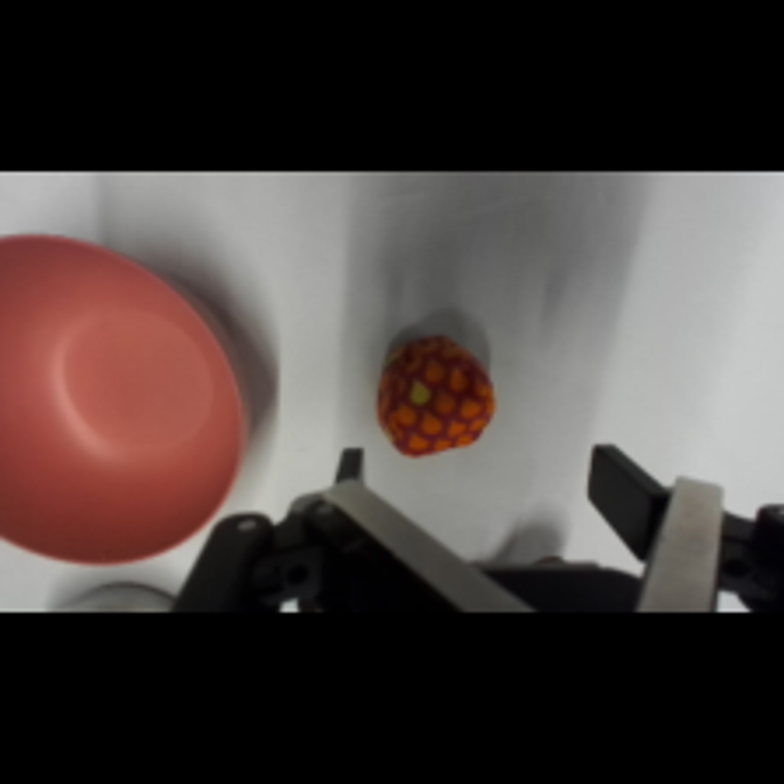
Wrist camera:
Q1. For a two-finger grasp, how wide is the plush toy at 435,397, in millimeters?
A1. 55 mm

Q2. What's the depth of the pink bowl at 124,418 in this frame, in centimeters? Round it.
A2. 27 cm

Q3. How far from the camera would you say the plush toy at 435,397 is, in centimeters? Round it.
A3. 21 cm

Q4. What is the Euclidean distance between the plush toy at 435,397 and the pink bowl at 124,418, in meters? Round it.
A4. 0.20 m

